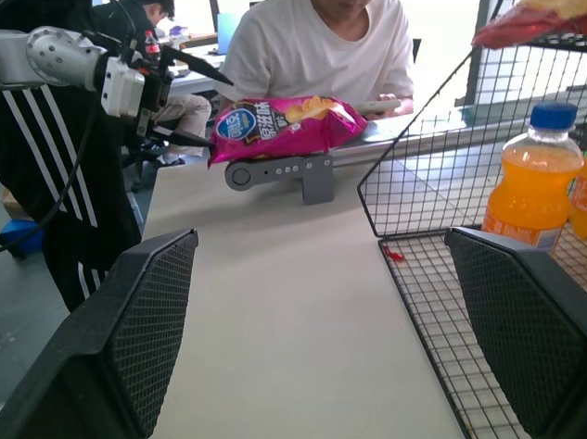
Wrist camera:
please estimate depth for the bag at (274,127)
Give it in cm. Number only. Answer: 45.9
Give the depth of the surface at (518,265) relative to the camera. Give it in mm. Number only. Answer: 72
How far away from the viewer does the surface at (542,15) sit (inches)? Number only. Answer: 8.4
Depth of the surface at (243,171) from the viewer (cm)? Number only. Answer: 45.3
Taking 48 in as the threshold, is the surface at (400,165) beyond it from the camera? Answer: nope
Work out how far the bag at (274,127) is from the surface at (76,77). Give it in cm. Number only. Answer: 22.5
